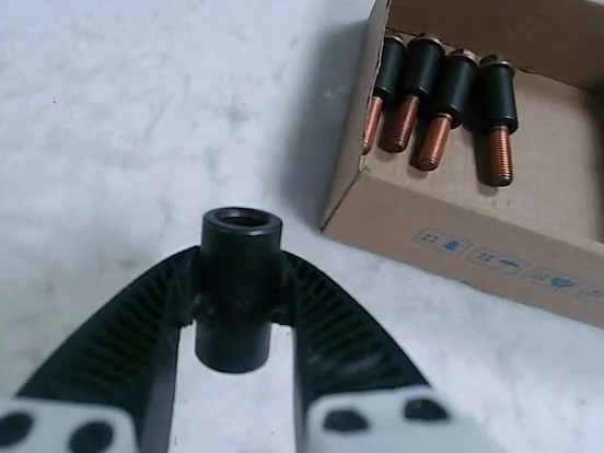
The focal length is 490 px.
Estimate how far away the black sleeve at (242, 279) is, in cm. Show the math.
Physical size ≈ 4.3 cm
Opposite edges: (242, 208), (242, 372)
Size in pixels = 372 - 208 = 164 px
Distance from the camera = focal length × physical size / size in pixels = 490 × 4.3 / 164 = 12.8 cm
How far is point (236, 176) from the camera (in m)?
0.222
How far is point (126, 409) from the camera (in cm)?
7.8
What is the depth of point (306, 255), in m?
0.207
